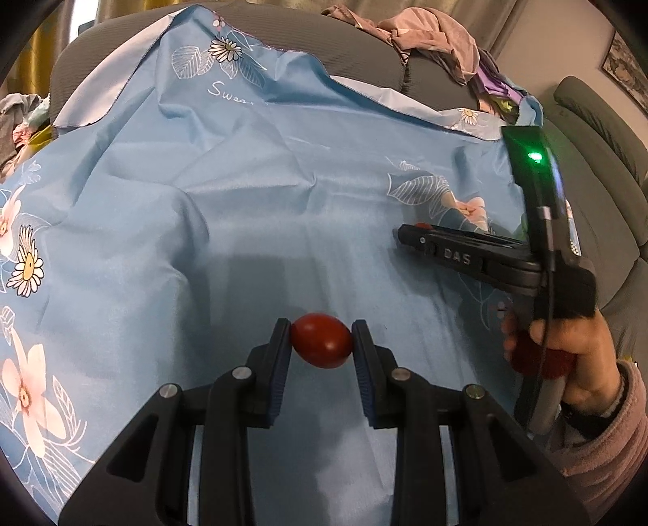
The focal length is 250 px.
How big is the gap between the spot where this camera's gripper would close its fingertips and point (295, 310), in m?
0.04

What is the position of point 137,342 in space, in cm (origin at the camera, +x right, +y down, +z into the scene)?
(-10.4, 4.3, 10.3)

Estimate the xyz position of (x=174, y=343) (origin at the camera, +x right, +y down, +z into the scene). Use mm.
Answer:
(-74, 39, 102)

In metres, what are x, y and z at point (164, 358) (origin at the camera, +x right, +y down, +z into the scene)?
(-0.080, 0.047, 0.099)

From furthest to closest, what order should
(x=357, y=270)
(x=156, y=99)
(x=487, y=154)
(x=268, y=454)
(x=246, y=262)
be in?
(x=487, y=154)
(x=156, y=99)
(x=357, y=270)
(x=246, y=262)
(x=268, y=454)

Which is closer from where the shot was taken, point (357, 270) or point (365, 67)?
point (357, 270)

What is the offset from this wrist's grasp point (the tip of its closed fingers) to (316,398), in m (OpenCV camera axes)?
(-0.005, 0.047, 0.004)

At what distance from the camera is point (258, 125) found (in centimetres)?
24.2

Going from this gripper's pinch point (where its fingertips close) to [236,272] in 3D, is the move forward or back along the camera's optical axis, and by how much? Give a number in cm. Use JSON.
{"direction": "forward", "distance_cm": 3.6}

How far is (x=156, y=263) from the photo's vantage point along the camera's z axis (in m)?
0.12

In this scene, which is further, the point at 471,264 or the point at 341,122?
the point at 341,122

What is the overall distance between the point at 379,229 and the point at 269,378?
0.18 m

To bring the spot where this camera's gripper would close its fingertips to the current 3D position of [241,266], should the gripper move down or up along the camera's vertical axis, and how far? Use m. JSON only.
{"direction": "up", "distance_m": 0.033}

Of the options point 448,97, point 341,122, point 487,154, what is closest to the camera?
point 341,122

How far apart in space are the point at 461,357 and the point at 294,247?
169 millimetres

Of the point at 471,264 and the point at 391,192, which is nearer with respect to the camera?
the point at 471,264

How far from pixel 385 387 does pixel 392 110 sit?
0.54 meters

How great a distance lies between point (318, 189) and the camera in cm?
20.6

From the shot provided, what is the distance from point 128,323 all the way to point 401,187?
0.26 metres

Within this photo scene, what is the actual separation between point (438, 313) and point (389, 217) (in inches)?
4.13

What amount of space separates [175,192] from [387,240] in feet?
0.61

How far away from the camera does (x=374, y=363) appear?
0.284 ft

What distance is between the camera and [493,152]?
0.52 metres

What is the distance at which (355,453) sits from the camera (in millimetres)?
118

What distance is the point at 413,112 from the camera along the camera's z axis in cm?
44.5

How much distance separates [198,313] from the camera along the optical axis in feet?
0.44

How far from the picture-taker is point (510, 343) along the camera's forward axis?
5.24 inches
